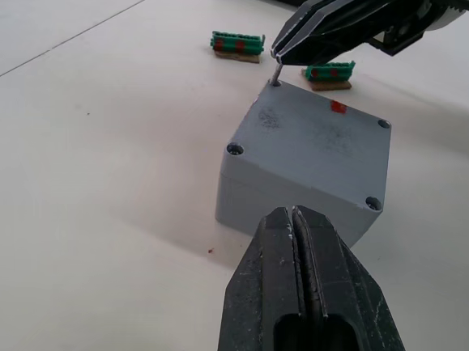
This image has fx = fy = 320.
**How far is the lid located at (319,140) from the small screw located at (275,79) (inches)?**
Somewhere around 1.5 in.

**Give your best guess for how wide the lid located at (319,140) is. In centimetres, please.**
About 6.9 cm, judging by the image.

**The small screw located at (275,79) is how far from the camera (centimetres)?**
The camera is 15.6 cm from the small screw located at (275,79).

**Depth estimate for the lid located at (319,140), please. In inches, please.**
It's 5.8 in away.

